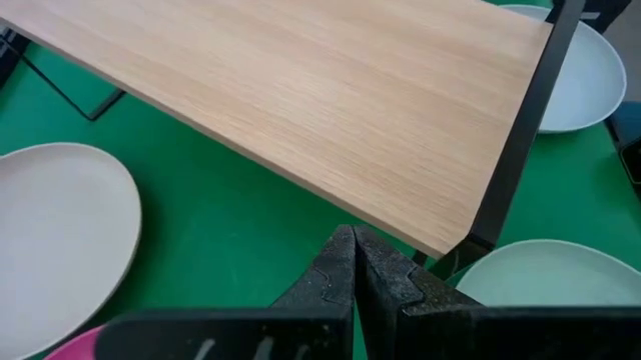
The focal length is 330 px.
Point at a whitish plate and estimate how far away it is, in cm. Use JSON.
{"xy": [70, 201], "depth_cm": 31.7}
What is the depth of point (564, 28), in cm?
18.6
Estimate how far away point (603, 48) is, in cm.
38.3
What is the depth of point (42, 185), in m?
0.322
